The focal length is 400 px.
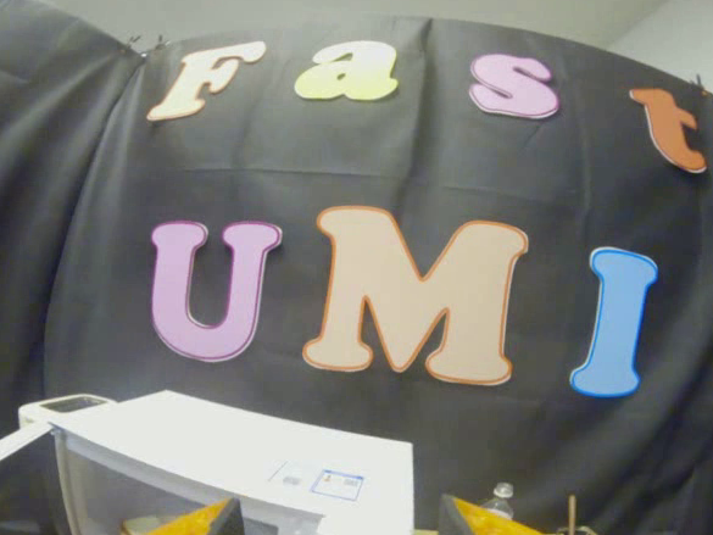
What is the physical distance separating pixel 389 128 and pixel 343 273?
34.7 cm

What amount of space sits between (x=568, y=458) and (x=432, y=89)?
2.884 ft

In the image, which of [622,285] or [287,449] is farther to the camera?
[622,285]

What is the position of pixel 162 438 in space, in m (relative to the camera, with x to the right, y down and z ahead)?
(-0.221, 0.208, 0.358)

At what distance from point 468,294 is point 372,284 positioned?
0.166 meters

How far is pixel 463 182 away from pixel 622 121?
449 millimetres

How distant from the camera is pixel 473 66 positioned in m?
0.756

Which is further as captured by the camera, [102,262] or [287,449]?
[102,262]

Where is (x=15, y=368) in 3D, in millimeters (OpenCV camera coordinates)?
(-832, 221, 642)

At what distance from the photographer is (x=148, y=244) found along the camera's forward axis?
0.771 metres

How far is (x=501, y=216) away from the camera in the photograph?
662mm

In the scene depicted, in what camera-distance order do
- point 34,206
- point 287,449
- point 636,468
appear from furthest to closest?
point 34,206 > point 636,468 > point 287,449

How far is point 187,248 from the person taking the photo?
2.420ft

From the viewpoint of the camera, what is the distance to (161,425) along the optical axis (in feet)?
1.299

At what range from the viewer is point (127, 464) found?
29.1 cm

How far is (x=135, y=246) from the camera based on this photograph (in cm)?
77.6

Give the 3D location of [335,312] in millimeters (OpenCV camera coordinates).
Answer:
(-36, 88, 666)

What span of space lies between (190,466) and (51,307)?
80.6cm

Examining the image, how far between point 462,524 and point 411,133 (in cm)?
74.1

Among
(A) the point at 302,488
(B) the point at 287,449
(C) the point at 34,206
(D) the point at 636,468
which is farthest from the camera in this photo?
(C) the point at 34,206

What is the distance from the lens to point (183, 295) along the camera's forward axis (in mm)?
718

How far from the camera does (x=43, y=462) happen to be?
0.260 m

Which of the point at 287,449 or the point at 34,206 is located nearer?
the point at 287,449
